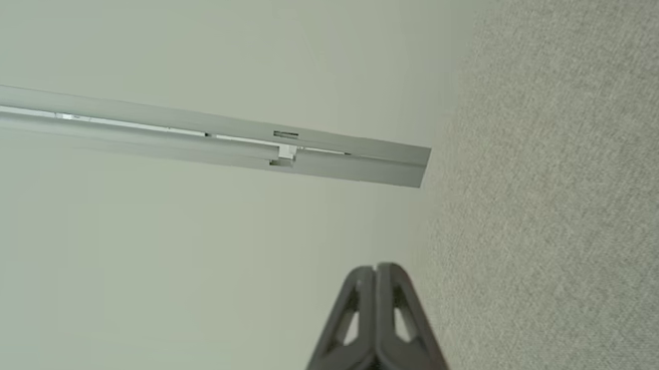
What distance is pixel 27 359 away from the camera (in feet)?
2.943

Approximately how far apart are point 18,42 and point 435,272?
612 millimetres

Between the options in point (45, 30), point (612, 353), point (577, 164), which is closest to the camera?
point (612, 353)

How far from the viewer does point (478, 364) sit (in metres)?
0.266

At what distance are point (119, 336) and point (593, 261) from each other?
35.14 inches

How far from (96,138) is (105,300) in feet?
0.992

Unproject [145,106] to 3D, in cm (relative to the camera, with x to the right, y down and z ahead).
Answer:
(-25.4, -10.7, 71.6)

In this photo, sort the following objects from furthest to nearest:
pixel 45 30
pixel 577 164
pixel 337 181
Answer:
pixel 337 181 → pixel 45 30 → pixel 577 164

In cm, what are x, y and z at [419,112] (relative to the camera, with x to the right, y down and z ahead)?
(13.4, -10.7, 74.6)

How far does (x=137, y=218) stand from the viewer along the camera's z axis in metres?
0.785

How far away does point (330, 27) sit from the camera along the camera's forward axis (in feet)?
2.242

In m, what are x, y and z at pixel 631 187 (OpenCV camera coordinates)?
(0.110, 0.000, 0.175)

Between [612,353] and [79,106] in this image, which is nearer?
[612,353]

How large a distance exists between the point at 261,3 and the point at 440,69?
25.7 cm

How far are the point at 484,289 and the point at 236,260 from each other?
623 millimetres

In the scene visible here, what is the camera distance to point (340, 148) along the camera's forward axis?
0.770m

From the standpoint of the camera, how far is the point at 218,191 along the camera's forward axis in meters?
0.776

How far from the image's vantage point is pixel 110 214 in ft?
2.547

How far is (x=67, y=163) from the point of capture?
731mm

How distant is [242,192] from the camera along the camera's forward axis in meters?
0.780

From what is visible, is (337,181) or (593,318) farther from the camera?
(337,181)

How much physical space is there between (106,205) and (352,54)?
42.8cm

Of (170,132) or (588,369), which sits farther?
(170,132)
